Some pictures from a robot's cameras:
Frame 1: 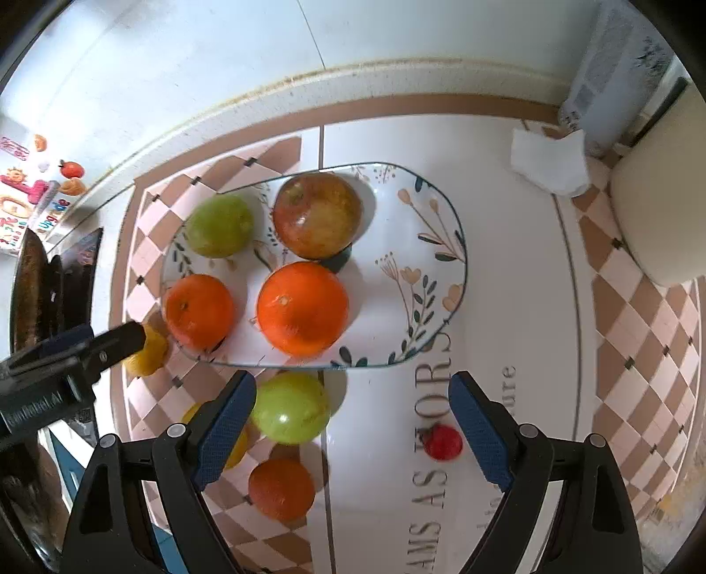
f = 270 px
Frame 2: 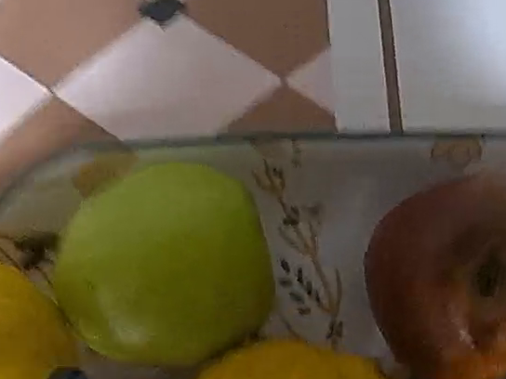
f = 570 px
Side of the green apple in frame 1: left.
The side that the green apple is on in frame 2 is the left.
